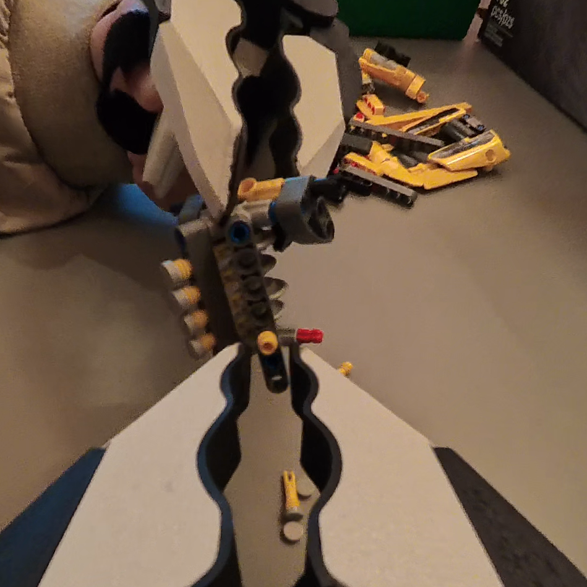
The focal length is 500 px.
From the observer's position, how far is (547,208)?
0.376 m

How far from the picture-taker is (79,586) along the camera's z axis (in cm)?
6.1

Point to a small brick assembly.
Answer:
(235, 272)

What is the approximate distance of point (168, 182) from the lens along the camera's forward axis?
0.641 feet

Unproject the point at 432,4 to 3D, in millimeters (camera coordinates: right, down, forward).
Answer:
(128, -257, 548)

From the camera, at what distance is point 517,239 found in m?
0.346

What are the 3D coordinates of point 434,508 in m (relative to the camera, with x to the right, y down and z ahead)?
(0.023, 0.036, 0.077)

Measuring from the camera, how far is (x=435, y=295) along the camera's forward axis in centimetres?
29.8

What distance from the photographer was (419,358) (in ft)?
0.857

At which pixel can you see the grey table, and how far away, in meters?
(518, 323), 0.288 meters

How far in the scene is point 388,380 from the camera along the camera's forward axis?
24.8 cm

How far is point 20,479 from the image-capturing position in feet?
0.616

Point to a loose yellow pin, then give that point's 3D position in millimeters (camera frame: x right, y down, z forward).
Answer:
(290, 497), at (-2, 84, 188)
